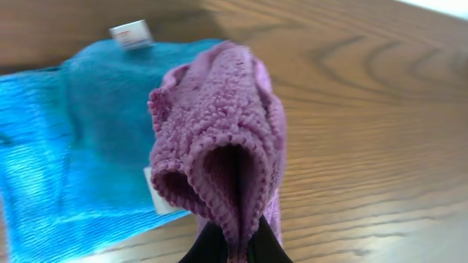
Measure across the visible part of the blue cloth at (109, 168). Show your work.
True size: about 14.6 cm
Opposite edges: (109, 40), (110, 244)
Apparent size = sqrt((110 - 109)^2 + (244 - 40)^2) = 204 px
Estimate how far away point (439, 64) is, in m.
0.408
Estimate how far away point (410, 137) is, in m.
0.358
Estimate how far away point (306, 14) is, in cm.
28.0
